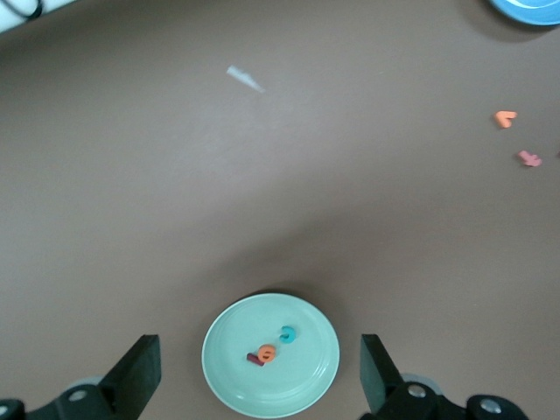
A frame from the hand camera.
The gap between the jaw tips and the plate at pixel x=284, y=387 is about 40.2 centimeters.
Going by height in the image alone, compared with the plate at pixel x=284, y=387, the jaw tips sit higher.
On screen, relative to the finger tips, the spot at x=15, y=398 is lower.
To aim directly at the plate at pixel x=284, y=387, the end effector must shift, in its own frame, down.
